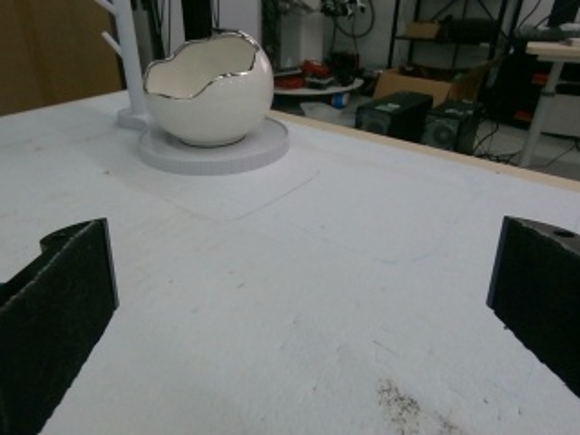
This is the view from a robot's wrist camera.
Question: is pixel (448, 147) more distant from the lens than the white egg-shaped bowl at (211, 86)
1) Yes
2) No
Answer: 1) Yes

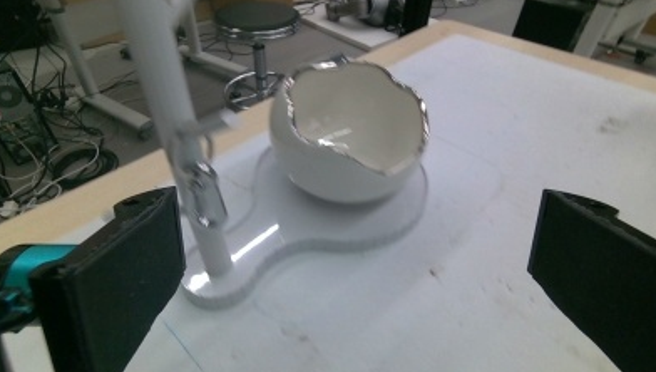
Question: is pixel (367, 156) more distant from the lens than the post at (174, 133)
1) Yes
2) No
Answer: 1) Yes

